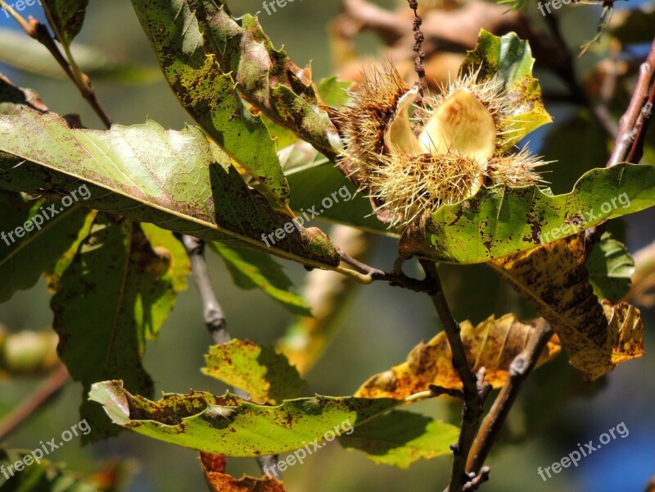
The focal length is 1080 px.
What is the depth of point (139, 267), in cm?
50.2
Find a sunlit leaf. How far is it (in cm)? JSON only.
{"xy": [237, 418], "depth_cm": 37.6}
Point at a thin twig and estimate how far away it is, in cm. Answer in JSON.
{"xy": [216, 321], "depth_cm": 48.6}
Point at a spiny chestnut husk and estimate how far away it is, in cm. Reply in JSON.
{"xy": [429, 144], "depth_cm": 38.5}
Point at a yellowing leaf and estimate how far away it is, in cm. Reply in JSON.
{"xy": [439, 357], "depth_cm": 44.3}
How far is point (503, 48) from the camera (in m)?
0.418
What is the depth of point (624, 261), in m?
0.436
